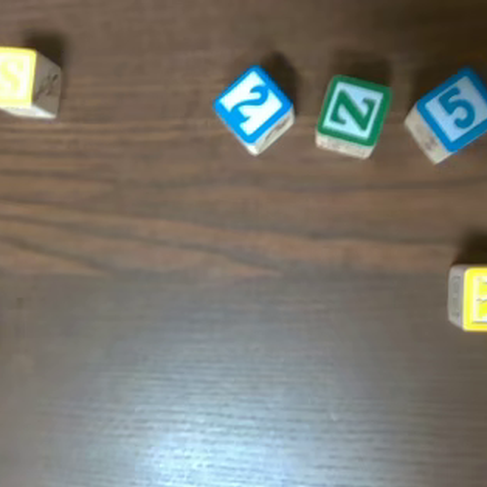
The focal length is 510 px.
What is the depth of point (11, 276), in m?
0.312
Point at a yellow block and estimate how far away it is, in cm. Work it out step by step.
Position in the image: (11, 62)
Endpoints: (6, 105), (12, 48)
Apparent size = √((12 - 6)² + (105 - 48)²) = 57 px
Physical size ≈ 3.1 cm
Depth = focal length · physical size / apparent size = 510 · 3.1 / 57 = 27.7 cm
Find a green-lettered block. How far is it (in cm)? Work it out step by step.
Position in the image: (355, 101)
Endpoints: (323, 109), (381, 124)
Apparent size = √((381 - 323)² + (124 - 109)²) = 60 px
Physical size ≈ 2.9 cm
Depth = focal length · physical size / apparent size = 510 · 2.9 / 60 = 24.6 cm
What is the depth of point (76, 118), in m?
0.299
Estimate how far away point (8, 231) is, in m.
0.311
